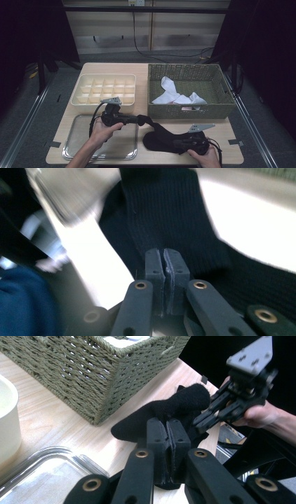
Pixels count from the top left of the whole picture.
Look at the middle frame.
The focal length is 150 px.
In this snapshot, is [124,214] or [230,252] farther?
[124,214]

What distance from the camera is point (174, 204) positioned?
0.489ft

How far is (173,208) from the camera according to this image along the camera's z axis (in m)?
0.146

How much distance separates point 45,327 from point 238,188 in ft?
0.931

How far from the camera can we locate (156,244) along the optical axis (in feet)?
0.419

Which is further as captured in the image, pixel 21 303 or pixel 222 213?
pixel 21 303

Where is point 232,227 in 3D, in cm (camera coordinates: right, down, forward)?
(7.3, -2.0, 13.0)

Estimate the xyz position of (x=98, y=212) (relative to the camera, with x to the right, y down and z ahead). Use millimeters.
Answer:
(-68, -54, 209)

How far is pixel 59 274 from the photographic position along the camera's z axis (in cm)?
28.1

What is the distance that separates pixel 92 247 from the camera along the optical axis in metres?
0.184

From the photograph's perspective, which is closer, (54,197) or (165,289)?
(165,289)

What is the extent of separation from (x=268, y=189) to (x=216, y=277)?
104mm

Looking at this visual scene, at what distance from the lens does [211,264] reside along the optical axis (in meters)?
0.092

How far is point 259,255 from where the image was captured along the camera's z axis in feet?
0.369

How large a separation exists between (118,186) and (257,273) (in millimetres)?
163

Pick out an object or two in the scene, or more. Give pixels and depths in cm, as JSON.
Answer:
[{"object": "table", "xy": [265, 231], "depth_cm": 11.9}]

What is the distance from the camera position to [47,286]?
0.252 m

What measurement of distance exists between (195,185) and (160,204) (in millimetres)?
42
